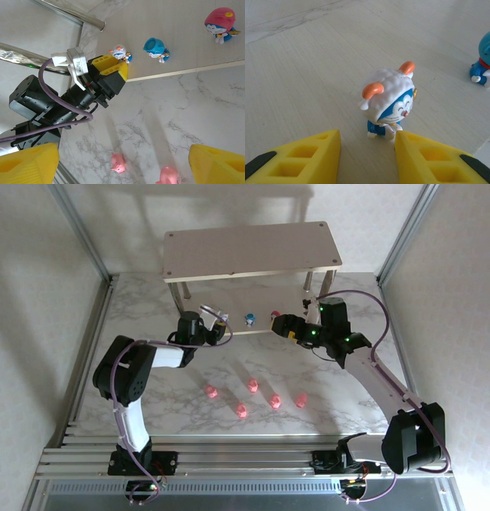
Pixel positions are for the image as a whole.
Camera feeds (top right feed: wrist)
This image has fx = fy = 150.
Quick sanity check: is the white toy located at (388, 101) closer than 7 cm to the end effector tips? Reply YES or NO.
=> YES.
